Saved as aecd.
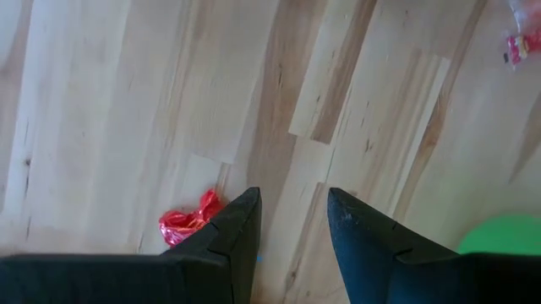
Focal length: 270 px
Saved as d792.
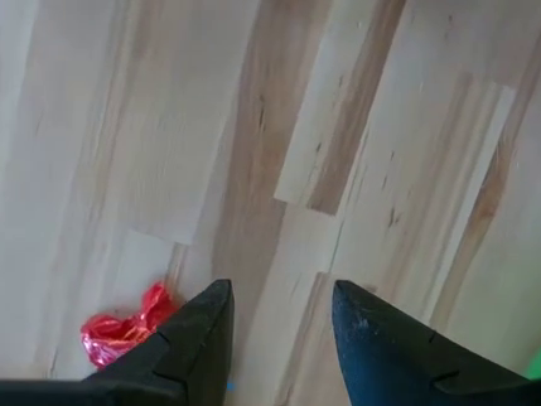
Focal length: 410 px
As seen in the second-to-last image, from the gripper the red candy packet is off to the left.
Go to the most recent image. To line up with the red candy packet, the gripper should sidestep left.
